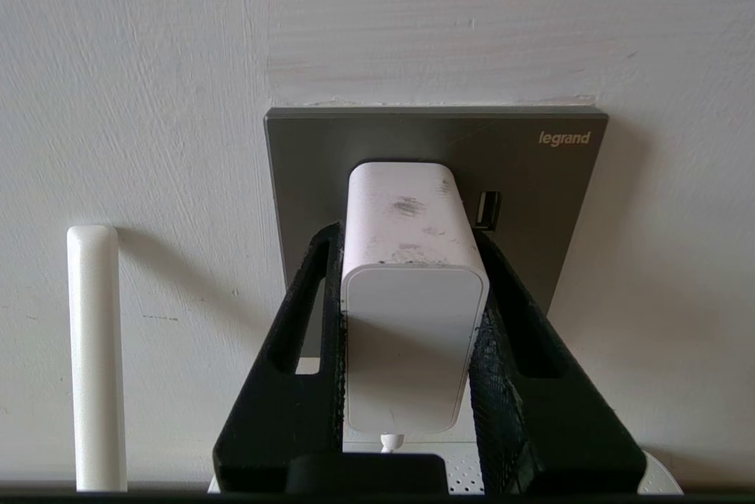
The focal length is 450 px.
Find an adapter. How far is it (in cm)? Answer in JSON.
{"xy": [412, 307], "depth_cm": 9.4}
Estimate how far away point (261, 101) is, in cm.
12.2
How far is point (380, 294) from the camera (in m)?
0.093
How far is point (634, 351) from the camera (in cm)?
17.0
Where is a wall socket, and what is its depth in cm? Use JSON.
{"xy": [543, 196], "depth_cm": 12.7}
